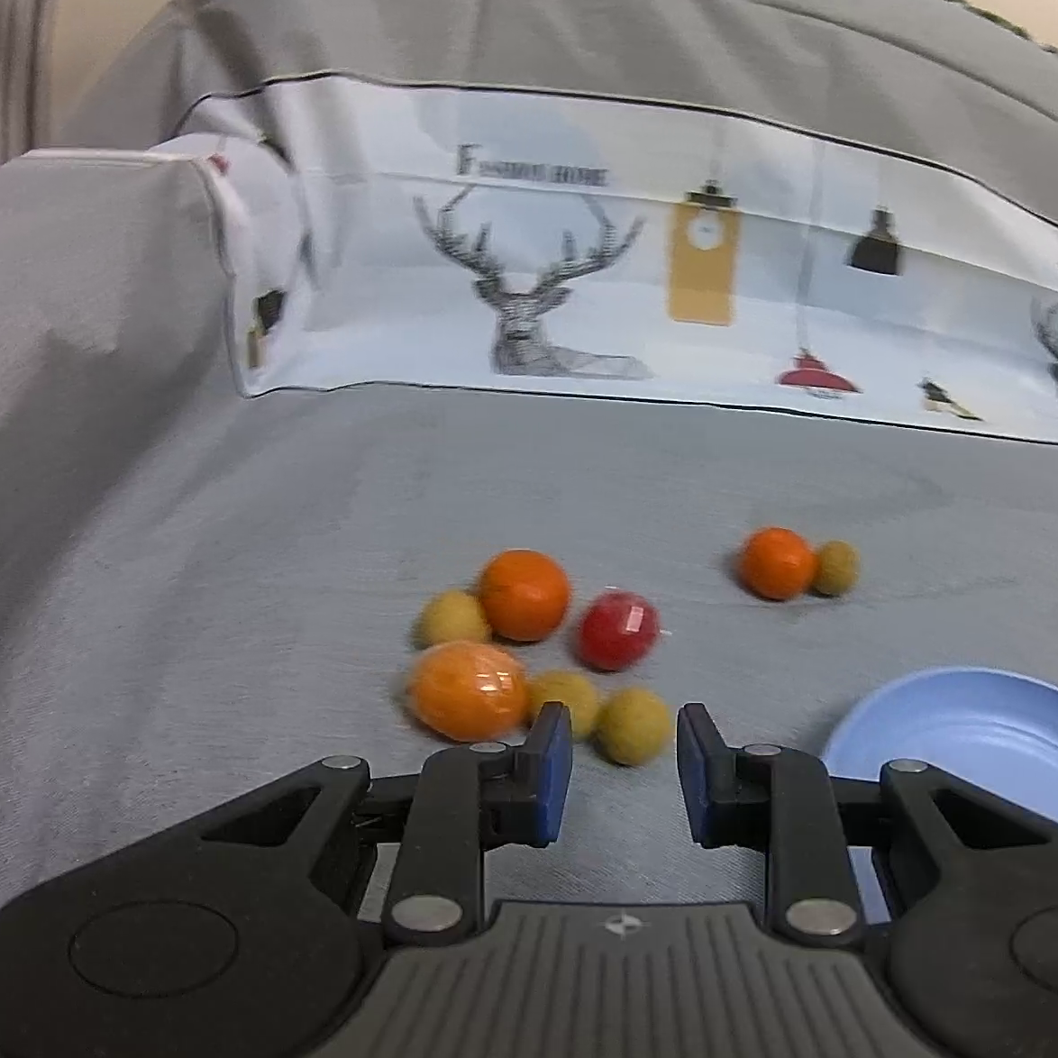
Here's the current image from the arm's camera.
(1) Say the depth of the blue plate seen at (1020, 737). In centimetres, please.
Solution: 25.2 centimetres
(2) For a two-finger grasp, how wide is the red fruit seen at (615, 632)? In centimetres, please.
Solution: 3.2 centimetres
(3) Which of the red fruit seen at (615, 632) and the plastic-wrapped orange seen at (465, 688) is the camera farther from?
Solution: the red fruit
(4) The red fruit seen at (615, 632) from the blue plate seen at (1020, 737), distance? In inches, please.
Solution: 7.3 inches
